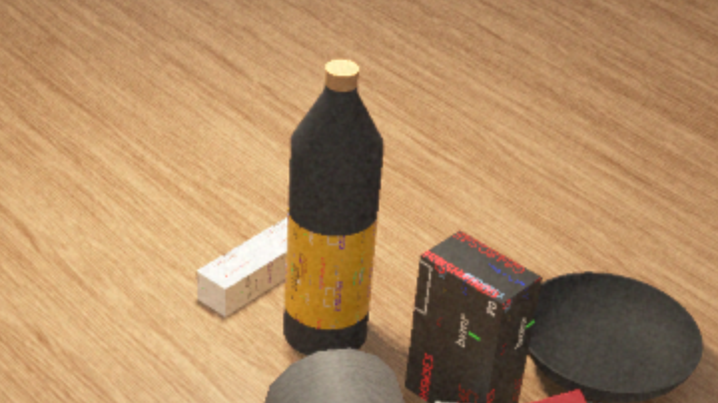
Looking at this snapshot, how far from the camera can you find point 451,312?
47.52 inches

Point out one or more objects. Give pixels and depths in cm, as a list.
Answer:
- bowl [613,338]: 137.9 cm
- box [471,326]: 119.5 cm
- bottle [332,218]: 122.9 cm

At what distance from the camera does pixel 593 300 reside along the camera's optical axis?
1400 mm

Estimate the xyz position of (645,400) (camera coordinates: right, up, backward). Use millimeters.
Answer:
(279, -193, -1263)

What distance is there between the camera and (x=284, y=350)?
133.7cm

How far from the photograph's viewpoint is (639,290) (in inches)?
54.75

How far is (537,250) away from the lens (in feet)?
4.94

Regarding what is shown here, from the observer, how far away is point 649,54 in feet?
6.30

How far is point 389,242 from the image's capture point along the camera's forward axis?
1.50 meters

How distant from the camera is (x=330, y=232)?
4.064 ft
